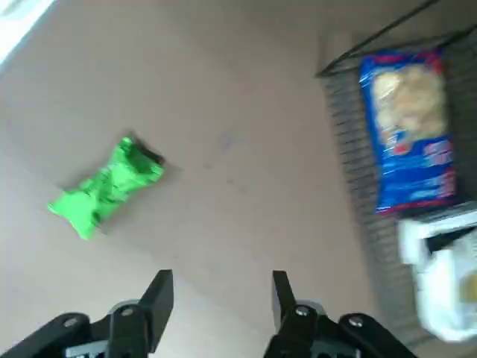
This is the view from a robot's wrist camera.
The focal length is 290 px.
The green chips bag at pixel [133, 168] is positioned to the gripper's left.
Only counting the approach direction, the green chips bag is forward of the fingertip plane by 17.9 cm.
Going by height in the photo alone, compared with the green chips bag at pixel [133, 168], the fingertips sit lower.
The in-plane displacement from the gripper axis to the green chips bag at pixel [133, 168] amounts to 11.3 cm to the left and 4.8 cm up.
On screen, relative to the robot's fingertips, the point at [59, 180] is higher.
